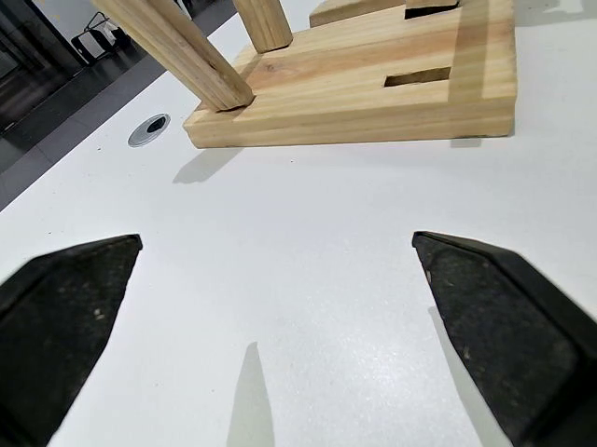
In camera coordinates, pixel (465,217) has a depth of 13.9 centimeters.
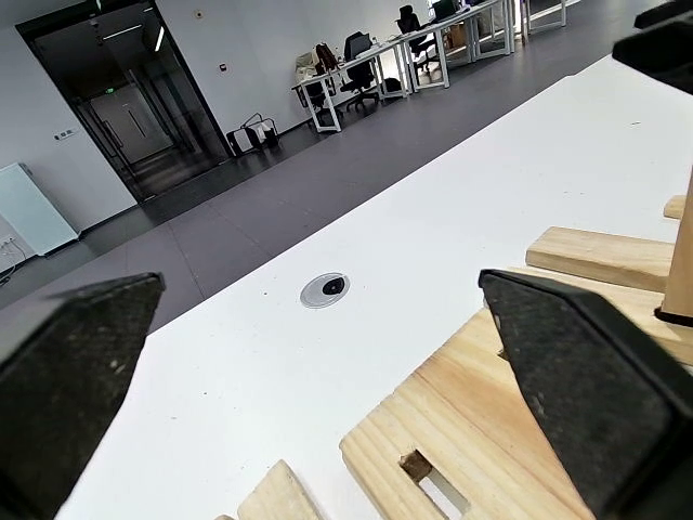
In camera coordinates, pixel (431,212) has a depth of 47.5 centimeters.
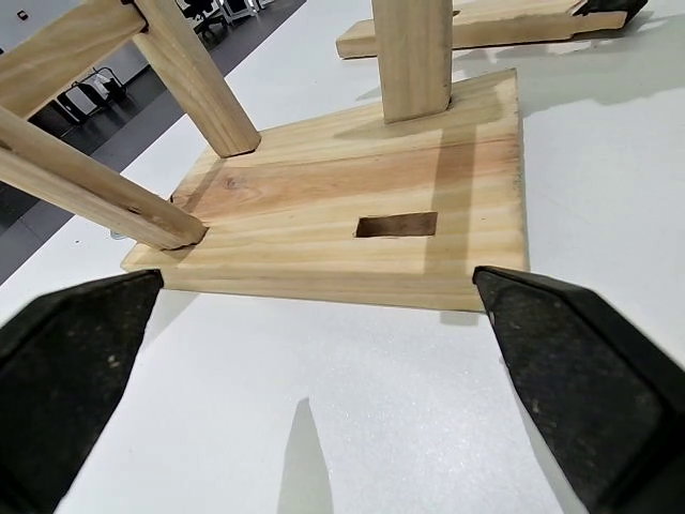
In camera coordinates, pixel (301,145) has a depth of 22.2 centimeters.
